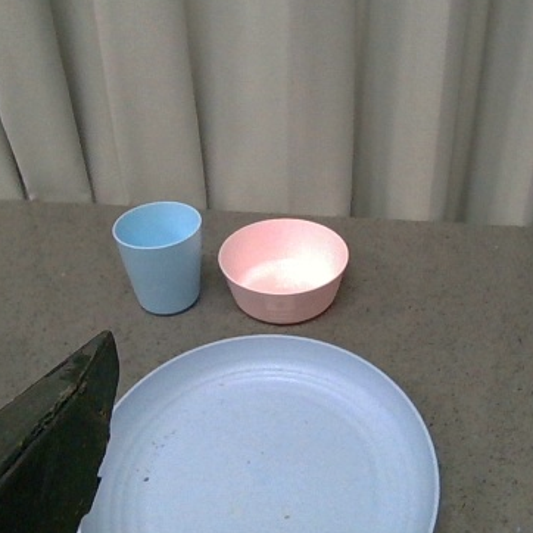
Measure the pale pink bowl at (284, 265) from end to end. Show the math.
Physical span ≈ 11.3 cm
Opposite edges: (221, 270), (343, 270)
Apparent span = 343 - 221 = 122 px
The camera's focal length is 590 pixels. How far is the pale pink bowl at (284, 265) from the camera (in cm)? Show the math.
Distance = focal length × physical span / apparent span = 590 × 11.3 / 122 = 54.6 cm
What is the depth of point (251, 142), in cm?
65.4
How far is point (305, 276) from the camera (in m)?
0.576
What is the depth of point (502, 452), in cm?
40.5
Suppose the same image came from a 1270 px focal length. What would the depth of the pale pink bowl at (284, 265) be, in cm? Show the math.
Distance = focal length × physical span / apparent span = 1270 × 11.3 / 122 = 117.6 cm
